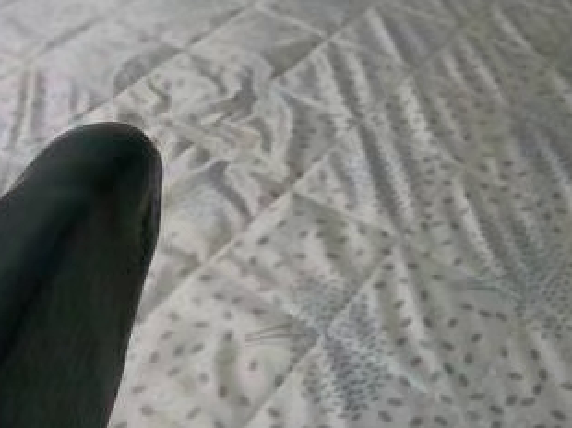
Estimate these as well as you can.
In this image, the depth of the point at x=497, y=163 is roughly 0.602 m.
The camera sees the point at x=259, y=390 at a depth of 0.466 m.
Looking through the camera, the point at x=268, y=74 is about 0.680 m away.
